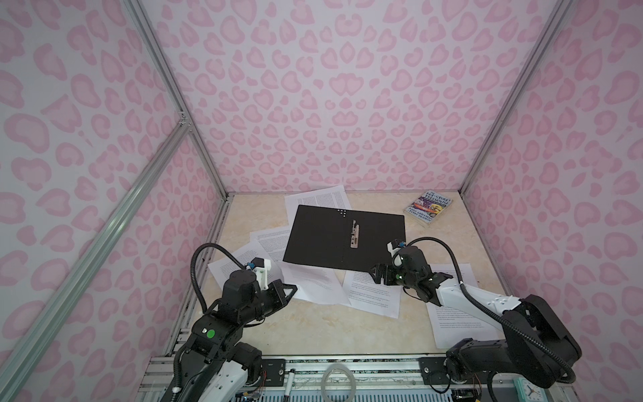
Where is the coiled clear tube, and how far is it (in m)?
(334, 365), 0.785 m
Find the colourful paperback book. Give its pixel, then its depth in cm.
(428, 206), 114.7 cm
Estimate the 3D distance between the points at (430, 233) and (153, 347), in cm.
108.6
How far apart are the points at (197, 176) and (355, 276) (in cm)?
77.3
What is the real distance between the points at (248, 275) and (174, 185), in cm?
57.1
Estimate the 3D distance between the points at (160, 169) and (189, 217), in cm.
27.1
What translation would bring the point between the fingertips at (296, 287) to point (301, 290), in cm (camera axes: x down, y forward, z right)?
1.0, 0.2, 1.4
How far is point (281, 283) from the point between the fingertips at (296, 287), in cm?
8.8
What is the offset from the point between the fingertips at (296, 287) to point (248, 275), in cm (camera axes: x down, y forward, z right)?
-7.5, -16.1, -8.4
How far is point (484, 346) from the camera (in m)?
0.572
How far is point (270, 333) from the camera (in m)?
0.829
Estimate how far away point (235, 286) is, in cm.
51.1
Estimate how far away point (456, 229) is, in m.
1.097
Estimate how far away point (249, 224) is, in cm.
112.9
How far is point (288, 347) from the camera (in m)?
0.801
